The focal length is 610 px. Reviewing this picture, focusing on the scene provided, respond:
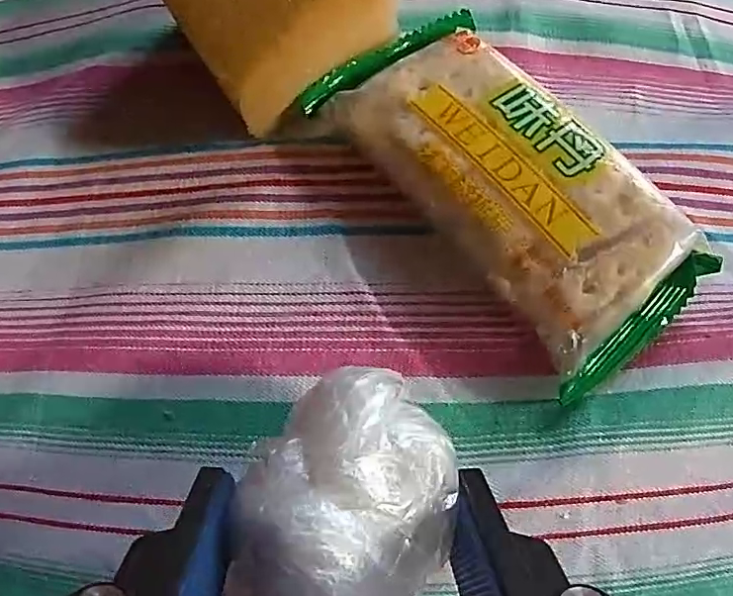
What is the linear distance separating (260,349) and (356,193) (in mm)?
50

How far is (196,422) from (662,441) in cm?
11.2

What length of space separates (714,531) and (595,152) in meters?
0.098

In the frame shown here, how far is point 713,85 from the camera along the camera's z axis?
0.589ft

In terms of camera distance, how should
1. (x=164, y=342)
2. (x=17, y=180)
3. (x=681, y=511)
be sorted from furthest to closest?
(x=17, y=180), (x=164, y=342), (x=681, y=511)

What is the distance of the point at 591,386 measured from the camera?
0.135 m

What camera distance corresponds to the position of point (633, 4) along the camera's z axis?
19.5 centimetres

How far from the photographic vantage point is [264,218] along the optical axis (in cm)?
16.2

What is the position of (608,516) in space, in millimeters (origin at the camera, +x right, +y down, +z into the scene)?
(56, 49, 125)

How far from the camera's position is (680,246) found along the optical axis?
135mm

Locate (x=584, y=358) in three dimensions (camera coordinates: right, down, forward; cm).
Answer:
(4.9, 1.3, 13.0)

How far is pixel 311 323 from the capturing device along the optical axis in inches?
5.88

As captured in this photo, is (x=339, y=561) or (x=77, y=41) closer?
(x=339, y=561)

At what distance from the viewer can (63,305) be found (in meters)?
0.153

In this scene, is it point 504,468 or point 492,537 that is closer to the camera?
point 492,537

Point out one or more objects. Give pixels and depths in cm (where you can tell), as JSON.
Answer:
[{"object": "crumpled clear plastic ball", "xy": [343, 552]}, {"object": "cracker packet", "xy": [522, 196], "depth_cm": 14.1}]

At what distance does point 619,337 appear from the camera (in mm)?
134

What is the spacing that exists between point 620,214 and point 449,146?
0.046 metres
